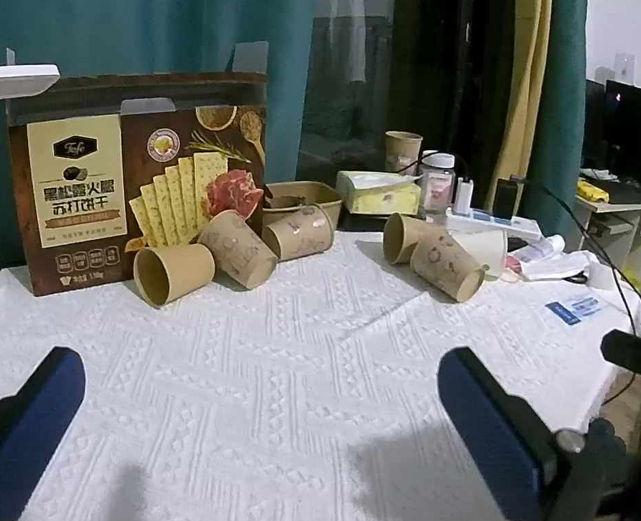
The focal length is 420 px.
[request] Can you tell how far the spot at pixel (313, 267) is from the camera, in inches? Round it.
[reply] about 23 in
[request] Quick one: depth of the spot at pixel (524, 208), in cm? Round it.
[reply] about 121 cm
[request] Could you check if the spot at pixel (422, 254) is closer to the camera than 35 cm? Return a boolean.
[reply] false
